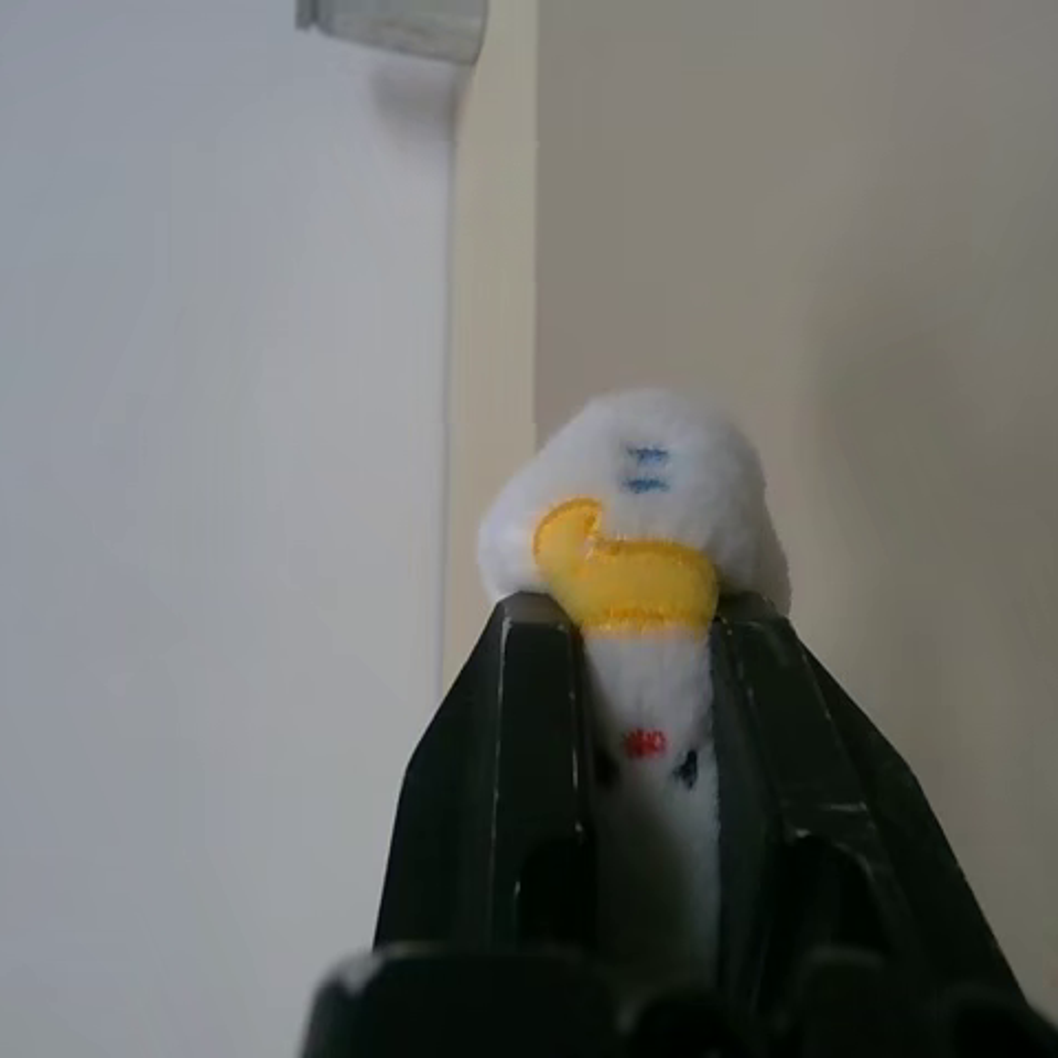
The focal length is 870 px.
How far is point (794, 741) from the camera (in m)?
0.066
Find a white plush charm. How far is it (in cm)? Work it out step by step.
Location: (633, 519)
Edge pixels: (591, 402), (718, 900)
Size in pixels = sqrt((718 - 591)**2 + (900 - 402)**2) = 514 px
True size ~ 5.1 cm
Distance = focal length * true size / size in pixels = 870 * 5.1 / 514 = 8.6 cm
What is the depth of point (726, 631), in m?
0.078
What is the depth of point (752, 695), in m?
0.070
